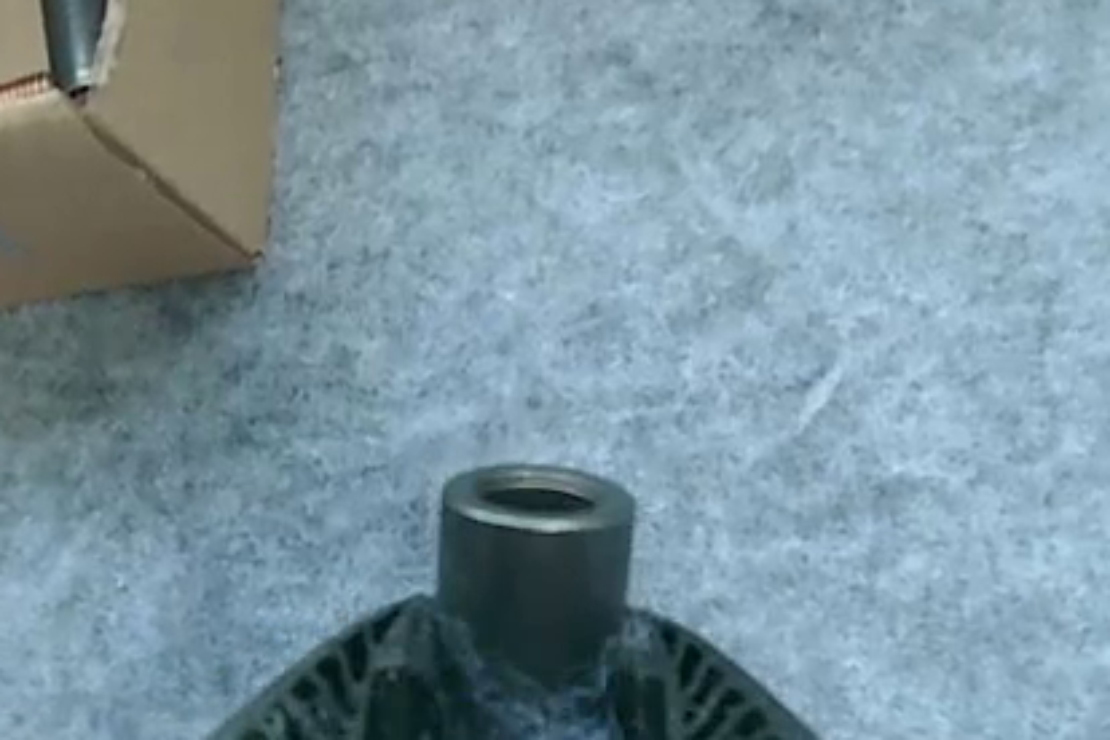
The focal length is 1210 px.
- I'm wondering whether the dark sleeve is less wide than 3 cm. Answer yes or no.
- yes
